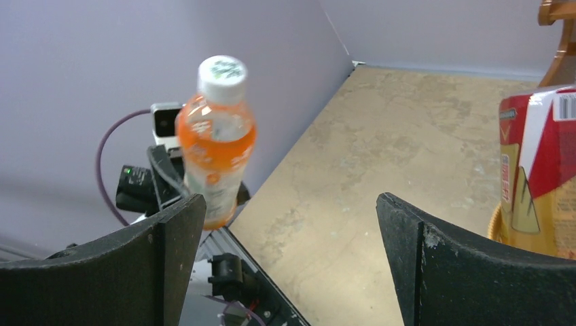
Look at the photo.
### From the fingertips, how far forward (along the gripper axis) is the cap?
About 85 mm

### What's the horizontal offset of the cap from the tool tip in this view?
Left 44 mm

